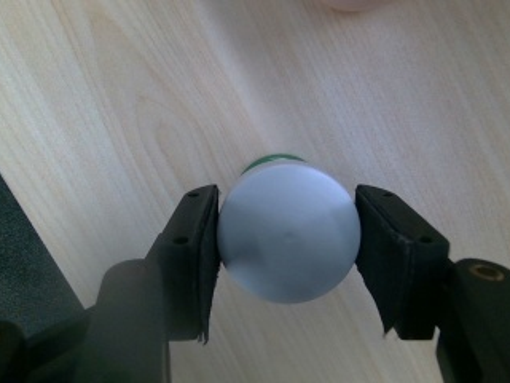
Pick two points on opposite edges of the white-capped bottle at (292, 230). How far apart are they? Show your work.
Real span ≈ 3.5 cm
Edges: (219, 230), (359, 230)
Apparent span = 359 - 219 = 140 px
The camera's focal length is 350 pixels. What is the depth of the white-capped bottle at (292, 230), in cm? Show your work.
Distance from the camera = focal length * real span / apparent span = 350 * 3.5 / 140 = 8.8 cm
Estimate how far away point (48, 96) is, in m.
0.144
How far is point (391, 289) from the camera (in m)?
0.076
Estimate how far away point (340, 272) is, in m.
0.085
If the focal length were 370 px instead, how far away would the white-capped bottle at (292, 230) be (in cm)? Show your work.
Distance from the camera = focal length * real span / apparent span = 370 * 3.5 / 140 = 9.2 cm
